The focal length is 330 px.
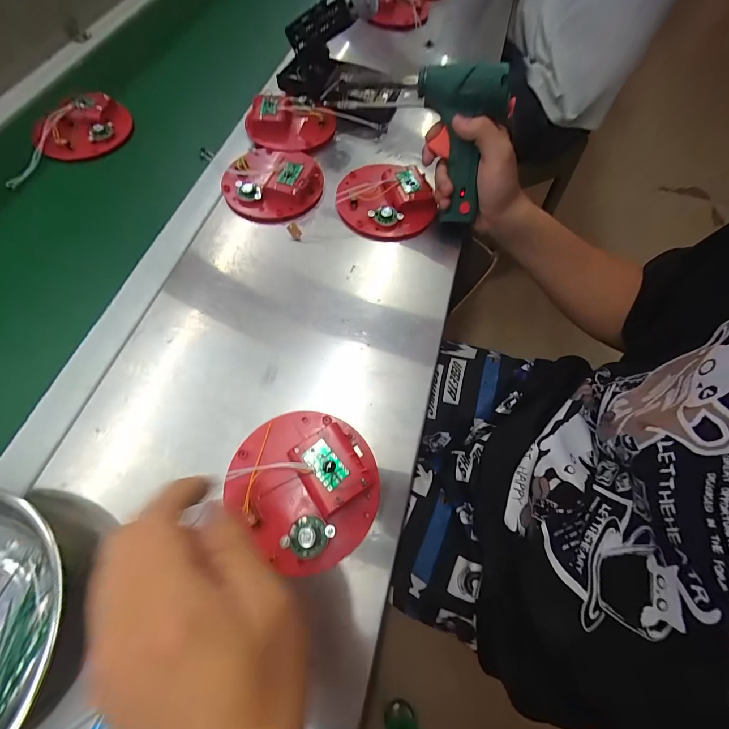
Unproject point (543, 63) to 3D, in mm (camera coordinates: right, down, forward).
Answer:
(385, -648, 710)

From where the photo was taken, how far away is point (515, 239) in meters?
0.381

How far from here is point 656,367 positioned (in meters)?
0.327

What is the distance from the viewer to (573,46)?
0.670 m

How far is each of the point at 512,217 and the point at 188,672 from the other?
43.7cm

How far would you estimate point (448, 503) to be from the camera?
39.2 centimetres

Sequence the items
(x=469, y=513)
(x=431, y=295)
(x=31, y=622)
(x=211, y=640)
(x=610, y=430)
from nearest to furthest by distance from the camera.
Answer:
(x=211, y=640) → (x=31, y=622) → (x=610, y=430) → (x=469, y=513) → (x=431, y=295)

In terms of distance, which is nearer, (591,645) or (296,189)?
(591,645)

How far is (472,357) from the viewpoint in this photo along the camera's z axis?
46.0 centimetres

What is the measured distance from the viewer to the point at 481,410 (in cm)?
42.2

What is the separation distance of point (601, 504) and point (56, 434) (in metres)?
0.495

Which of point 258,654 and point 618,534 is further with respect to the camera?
point 618,534

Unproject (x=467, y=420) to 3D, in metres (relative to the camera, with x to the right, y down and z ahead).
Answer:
(0.134, 0.073, 0.429)

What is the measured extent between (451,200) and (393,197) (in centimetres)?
7.1

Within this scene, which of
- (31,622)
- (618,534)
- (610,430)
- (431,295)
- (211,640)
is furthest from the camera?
(431,295)

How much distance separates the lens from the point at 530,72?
2.369ft

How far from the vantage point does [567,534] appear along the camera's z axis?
318 mm

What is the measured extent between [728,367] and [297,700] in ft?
1.090

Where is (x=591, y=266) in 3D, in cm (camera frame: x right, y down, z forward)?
(26.3, -11.4, 38.2)

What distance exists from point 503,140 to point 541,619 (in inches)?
17.43

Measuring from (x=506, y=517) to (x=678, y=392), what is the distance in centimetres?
17.8

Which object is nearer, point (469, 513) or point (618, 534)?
point (618, 534)

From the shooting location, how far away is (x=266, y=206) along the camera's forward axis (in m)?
0.397
